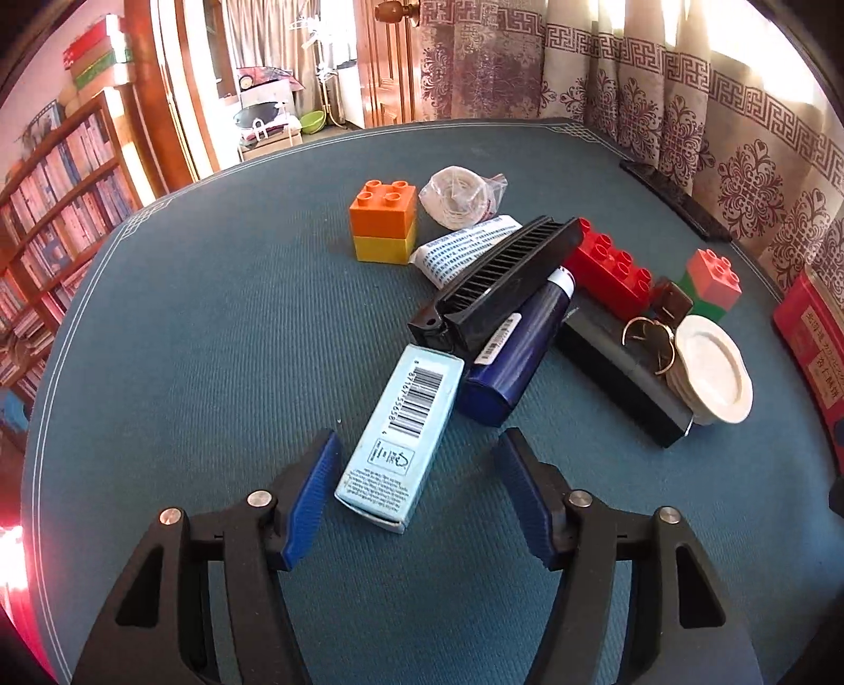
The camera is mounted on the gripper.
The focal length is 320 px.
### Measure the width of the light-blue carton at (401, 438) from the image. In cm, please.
2.4 cm

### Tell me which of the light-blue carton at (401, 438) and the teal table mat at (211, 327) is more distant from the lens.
the teal table mat

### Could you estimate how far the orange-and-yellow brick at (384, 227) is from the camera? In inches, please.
6.6 in

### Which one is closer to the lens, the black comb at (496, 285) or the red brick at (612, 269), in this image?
the black comb

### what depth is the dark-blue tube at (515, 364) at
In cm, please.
11.9 cm

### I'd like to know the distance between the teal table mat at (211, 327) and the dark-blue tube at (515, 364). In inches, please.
6.7 in

